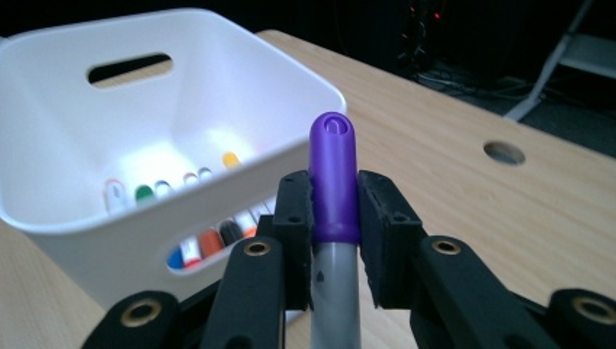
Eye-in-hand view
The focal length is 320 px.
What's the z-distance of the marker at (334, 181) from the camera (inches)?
3.7 in.
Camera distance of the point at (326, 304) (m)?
0.081 m.
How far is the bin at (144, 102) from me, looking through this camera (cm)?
34.7 cm.
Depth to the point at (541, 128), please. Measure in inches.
62.8 in.
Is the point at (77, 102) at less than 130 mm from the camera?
No.
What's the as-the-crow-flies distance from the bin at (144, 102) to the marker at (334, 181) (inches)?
12.9 in.
